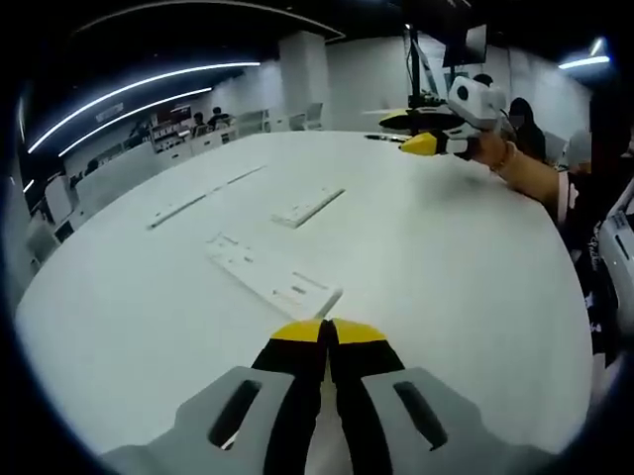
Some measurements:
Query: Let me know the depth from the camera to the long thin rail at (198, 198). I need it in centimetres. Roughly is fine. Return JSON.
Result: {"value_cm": 35}
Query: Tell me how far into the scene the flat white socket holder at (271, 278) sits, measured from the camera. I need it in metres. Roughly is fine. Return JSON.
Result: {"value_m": 0.16}
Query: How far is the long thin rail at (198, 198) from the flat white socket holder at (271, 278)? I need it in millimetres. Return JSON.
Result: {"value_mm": 290}
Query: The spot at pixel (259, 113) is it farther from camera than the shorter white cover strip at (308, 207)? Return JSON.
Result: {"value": true}
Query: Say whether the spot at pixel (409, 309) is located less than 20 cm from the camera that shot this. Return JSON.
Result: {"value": true}
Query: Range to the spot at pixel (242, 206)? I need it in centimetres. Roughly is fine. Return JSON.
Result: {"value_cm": 29}
